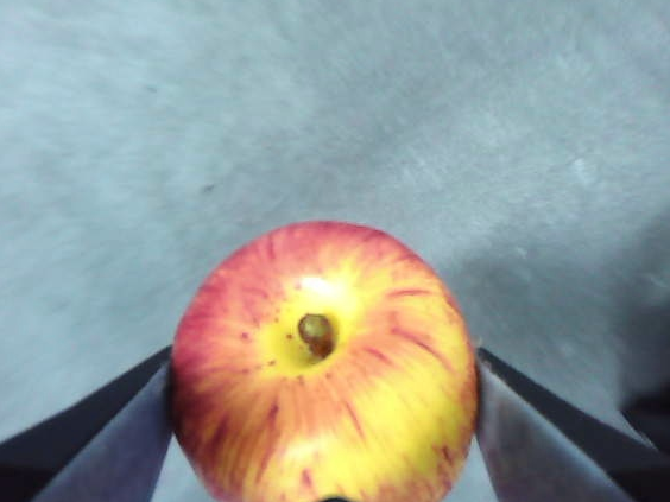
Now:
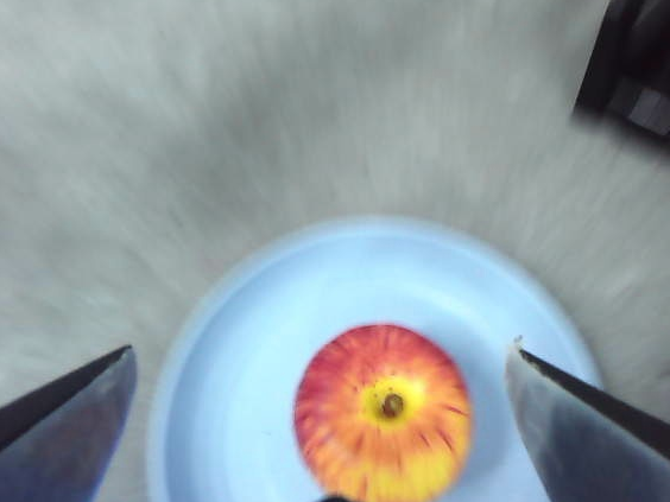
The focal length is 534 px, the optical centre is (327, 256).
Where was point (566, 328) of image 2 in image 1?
out of view
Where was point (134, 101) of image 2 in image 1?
[110, 207]
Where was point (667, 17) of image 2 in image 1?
out of view
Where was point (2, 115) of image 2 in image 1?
out of view
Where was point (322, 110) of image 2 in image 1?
hidden
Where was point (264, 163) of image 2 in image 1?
hidden
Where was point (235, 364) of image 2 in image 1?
out of view
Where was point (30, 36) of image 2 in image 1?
out of view
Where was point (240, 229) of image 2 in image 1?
hidden
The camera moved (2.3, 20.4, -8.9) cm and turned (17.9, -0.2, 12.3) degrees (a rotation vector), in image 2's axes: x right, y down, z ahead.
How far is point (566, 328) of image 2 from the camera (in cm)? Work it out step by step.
Match in image 1: out of view, so can't triangulate
Estimated depth ~ 25.1 cm
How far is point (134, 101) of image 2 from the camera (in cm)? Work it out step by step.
Match in image 1: (110, 207)
Lens distortion: small
Corrected for the turn = (110, 207) rotated by (-17.9, 0.2, -12.3) degrees = (117, 424)
Shift in y = 424 - 101 = 323 px
Pixels from centre = 424 - 256 = 168 px
Depth = (focal length * move down - pixels from centre * move ahead) / shift = (534 * 20.4 - 168 * (-8.9)) / 323 = (10893.6 - (-1495.2)) / 323 = 12388.8 / 323 = 38.4 cm
